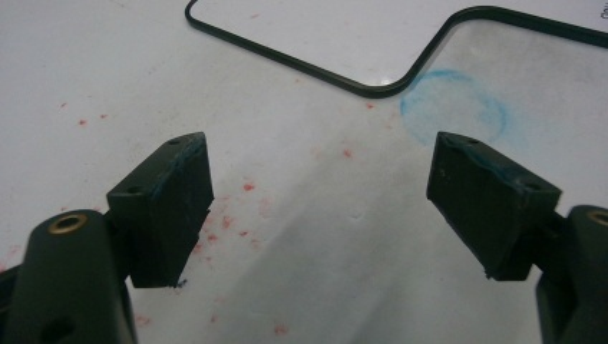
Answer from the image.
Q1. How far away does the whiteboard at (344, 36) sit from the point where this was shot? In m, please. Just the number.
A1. 0.172

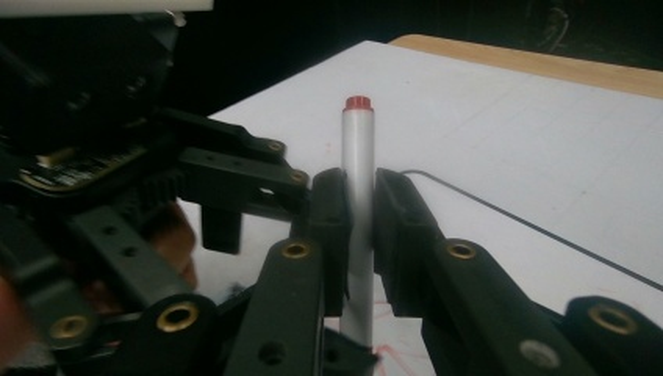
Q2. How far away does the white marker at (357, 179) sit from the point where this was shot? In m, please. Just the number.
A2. 0.099

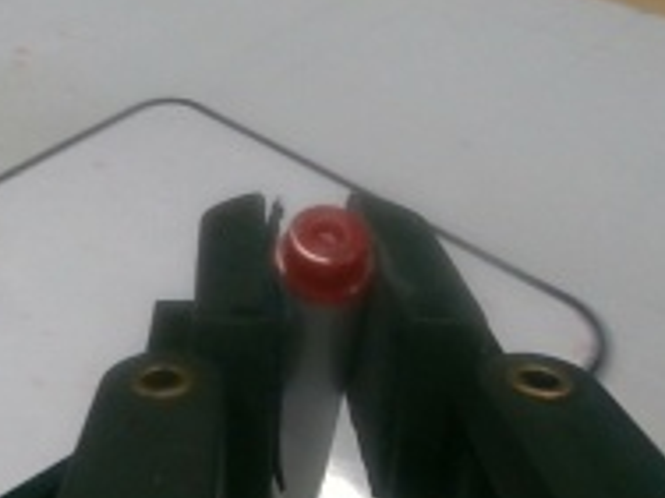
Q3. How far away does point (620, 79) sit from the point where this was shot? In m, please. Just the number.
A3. 0.344

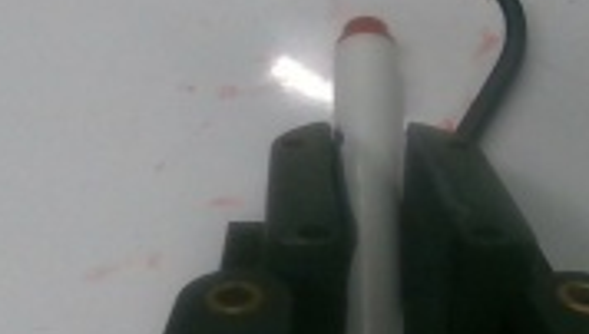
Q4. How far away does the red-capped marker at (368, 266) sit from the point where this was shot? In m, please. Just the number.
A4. 0.094

